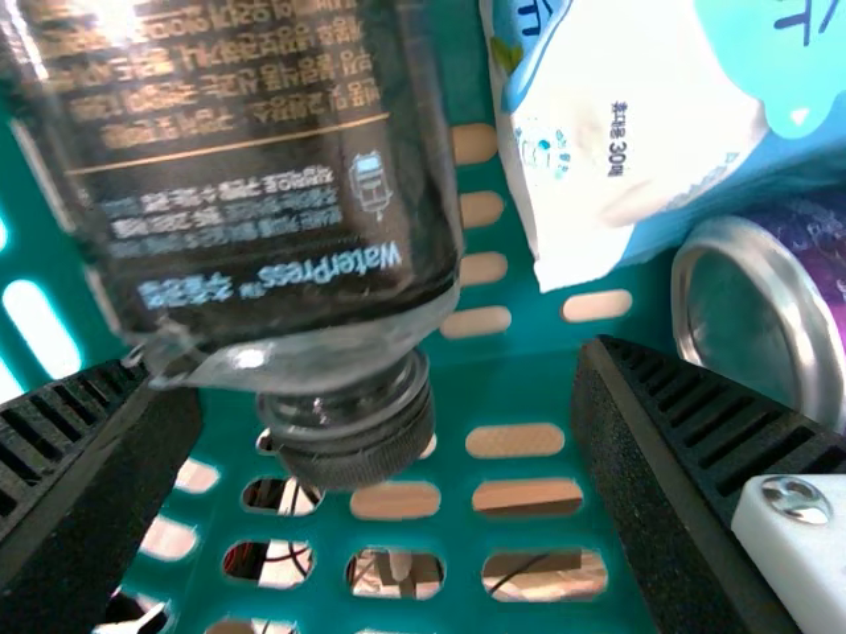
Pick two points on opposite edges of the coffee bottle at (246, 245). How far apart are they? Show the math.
True size ≈ 6.0 cm
Edges: (78, 245), (461, 245)
Size in pixels = 461 − 78 = 383 px
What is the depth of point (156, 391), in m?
0.096
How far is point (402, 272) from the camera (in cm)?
8.0
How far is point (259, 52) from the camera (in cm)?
6.4
